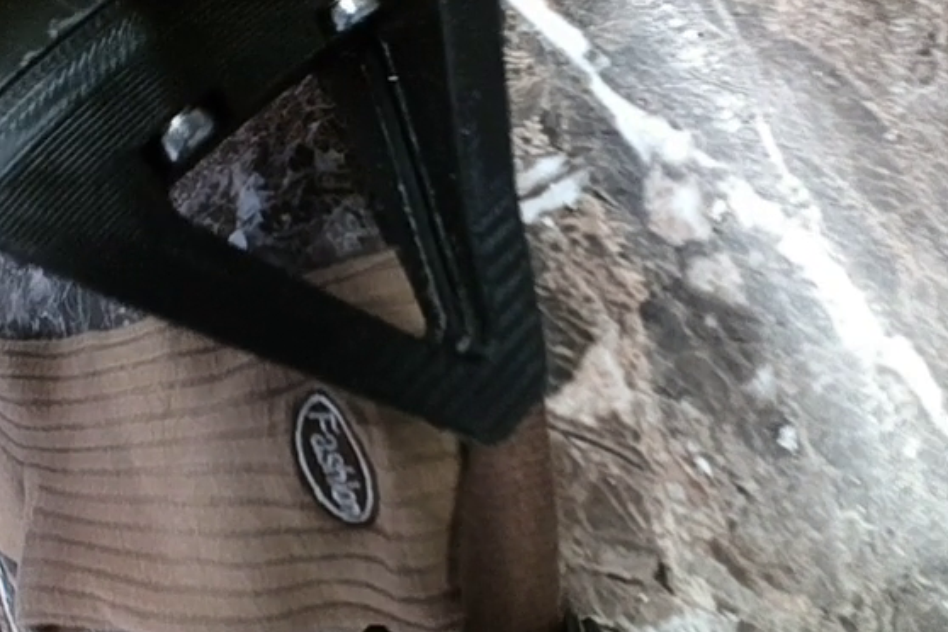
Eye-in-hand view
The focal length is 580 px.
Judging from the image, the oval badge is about 2.5 centimetres long.
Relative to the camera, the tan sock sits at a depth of 11.3 centimetres.
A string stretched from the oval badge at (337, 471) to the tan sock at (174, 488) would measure 4.3 centimetres.
